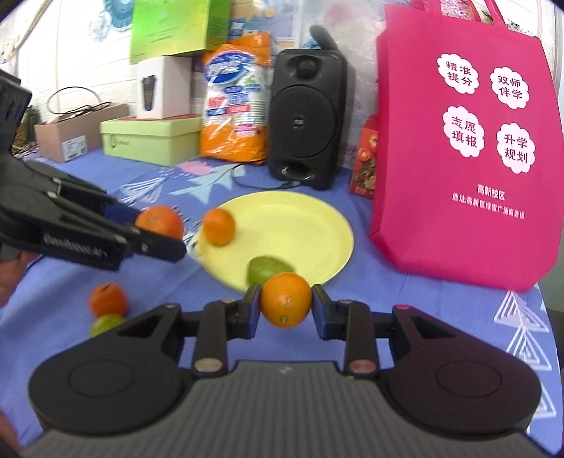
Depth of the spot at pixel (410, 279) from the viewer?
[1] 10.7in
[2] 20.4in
[1] 10.7in
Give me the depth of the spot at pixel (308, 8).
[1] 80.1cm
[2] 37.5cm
[2] 37.5cm
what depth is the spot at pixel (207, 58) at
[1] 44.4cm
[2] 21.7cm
[1] 44.4cm
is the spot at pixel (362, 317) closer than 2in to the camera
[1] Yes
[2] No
[2] No
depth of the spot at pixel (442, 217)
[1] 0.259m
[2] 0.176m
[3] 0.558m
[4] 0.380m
[1] 0.259m
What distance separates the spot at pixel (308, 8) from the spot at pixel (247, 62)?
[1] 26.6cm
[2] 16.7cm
[2] 16.7cm
